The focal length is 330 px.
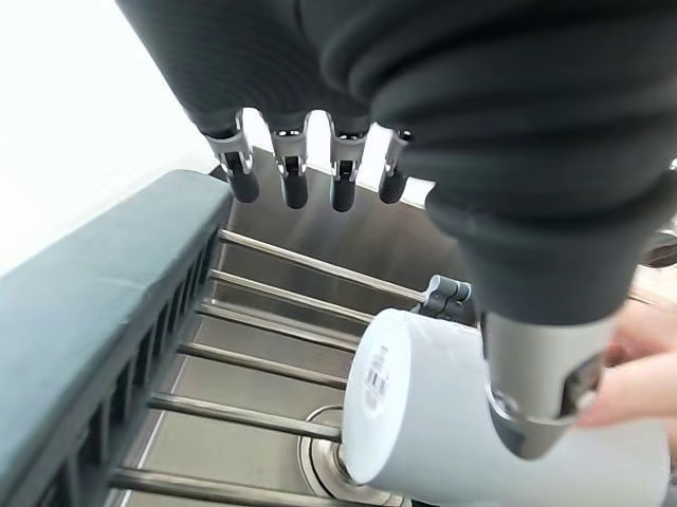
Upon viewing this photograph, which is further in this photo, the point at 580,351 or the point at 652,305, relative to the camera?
the point at 652,305

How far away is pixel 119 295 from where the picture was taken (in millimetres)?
90

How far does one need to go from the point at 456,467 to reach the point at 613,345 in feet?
0.250

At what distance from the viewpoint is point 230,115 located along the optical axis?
0.332ft

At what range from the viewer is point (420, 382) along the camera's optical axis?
0.386 feet

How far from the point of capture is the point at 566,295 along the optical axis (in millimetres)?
56

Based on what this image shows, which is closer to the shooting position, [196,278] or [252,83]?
[252,83]

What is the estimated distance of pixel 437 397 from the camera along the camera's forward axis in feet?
0.383

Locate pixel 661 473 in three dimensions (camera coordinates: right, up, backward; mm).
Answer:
(121, -78, -121)

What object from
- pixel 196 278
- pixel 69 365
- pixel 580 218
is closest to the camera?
pixel 580 218

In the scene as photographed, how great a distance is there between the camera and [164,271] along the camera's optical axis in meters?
0.106

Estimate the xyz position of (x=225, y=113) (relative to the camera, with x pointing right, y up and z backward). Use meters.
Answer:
(-0.035, 0.047, -0.098)

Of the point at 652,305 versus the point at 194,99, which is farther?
the point at 652,305

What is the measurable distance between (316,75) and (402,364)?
9.9cm

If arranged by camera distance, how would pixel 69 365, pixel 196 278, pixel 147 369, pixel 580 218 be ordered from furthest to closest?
pixel 196 278 > pixel 147 369 > pixel 69 365 > pixel 580 218

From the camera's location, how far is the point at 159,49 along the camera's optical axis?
0.069m

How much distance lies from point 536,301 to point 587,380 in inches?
0.96

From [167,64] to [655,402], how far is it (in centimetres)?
16.9

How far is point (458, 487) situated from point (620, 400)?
0.207 feet

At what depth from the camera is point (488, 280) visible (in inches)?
2.47

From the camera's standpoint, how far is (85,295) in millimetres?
85

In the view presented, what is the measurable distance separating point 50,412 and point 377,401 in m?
0.104

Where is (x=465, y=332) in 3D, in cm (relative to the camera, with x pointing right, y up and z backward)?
(5.2, -2.6, -13.9)
